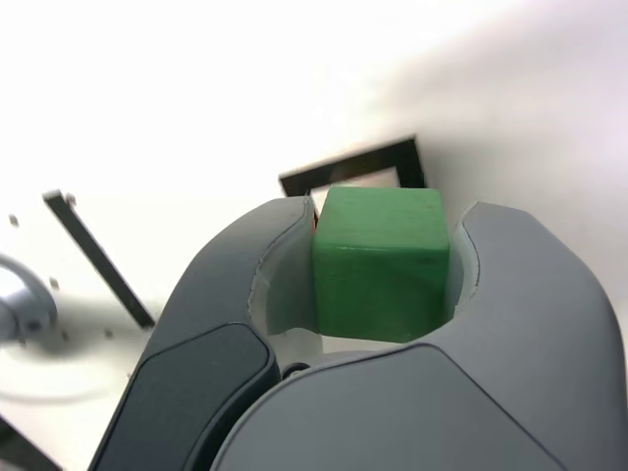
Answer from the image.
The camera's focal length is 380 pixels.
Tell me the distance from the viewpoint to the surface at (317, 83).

From where the picture was taken, the surface at (317, 83) is about 24 cm away.

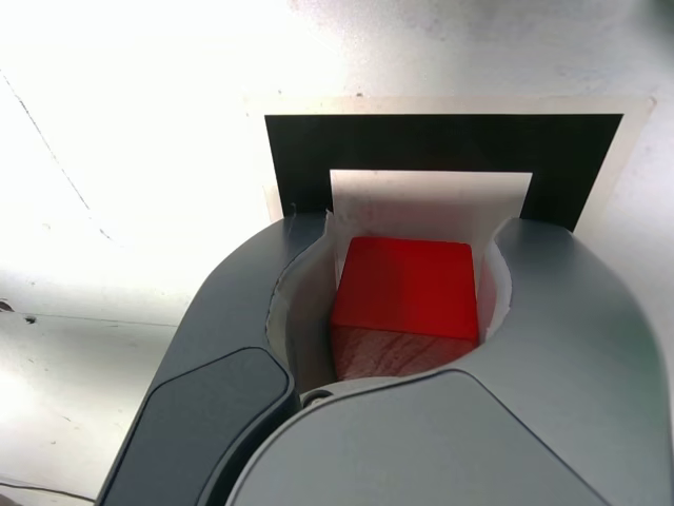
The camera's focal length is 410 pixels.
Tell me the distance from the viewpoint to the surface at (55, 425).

From where the picture was taken, the surface at (55, 425) is about 33 cm away.

